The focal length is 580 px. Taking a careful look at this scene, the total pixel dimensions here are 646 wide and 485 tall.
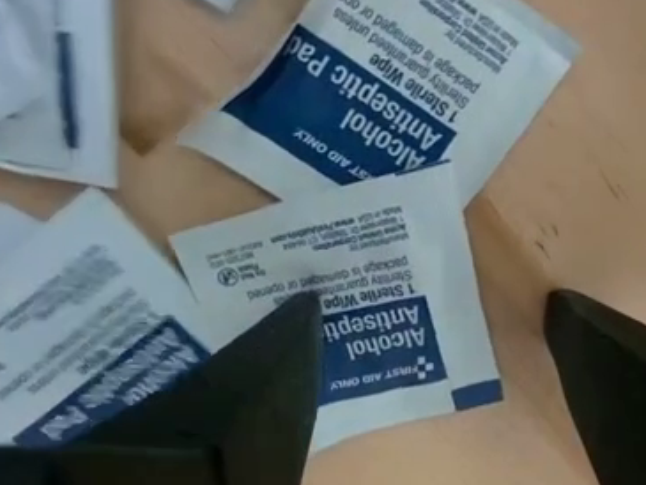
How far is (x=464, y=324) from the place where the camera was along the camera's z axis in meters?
0.09

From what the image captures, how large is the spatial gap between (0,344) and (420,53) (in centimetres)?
7.7

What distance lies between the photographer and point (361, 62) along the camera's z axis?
0.256ft

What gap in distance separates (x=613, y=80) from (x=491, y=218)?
0.088 feet

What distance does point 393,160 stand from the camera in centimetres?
8.3

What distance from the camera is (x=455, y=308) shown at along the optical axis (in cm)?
9.2

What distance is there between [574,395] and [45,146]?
0.09 m

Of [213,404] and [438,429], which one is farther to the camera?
[438,429]

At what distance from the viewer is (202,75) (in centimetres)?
8.0

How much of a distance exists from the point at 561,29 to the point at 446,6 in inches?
0.66

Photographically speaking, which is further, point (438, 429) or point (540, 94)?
point (438, 429)

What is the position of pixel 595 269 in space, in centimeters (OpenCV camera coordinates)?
(4.4, 0.4, 8.8)

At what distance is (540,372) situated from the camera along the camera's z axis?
96 mm

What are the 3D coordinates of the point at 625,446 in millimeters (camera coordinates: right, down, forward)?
(43, 29, 78)

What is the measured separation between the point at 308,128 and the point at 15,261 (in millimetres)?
48

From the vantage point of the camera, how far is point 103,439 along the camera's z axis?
0.196 ft

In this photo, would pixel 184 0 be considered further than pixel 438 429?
No

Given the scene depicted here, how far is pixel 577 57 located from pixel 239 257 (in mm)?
58

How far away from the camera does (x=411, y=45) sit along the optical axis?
76 mm

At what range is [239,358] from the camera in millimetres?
80

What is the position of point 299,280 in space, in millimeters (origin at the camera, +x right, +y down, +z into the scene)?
(-3, 6, 91)
